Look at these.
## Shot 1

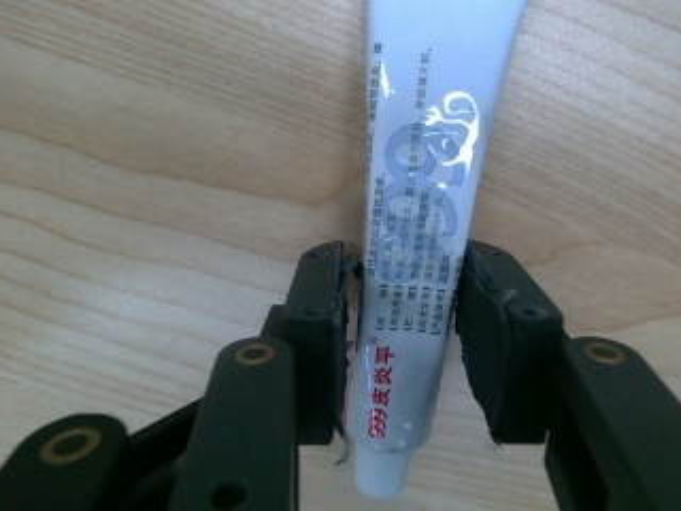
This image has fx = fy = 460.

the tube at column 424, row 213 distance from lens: 8.0 cm
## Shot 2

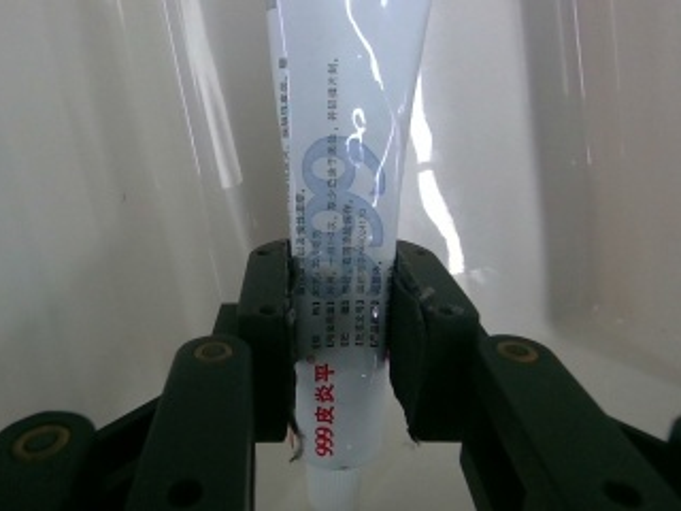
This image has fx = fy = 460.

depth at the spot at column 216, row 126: 17.7 cm
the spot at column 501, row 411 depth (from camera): 6.5 cm
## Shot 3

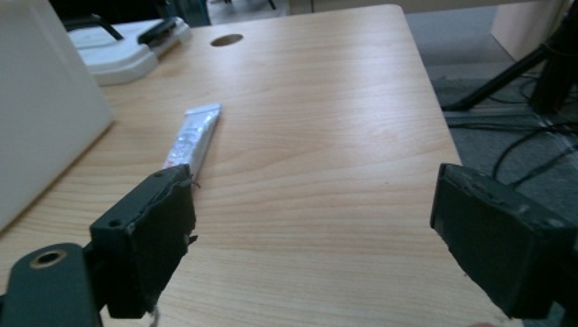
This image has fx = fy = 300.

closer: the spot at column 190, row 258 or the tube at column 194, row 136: The spot at column 190, row 258
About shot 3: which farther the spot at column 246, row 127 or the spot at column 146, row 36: The spot at column 146, row 36
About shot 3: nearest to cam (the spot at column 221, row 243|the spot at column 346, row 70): The spot at column 221, row 243
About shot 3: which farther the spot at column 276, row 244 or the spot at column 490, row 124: The spot at column 490, row 124
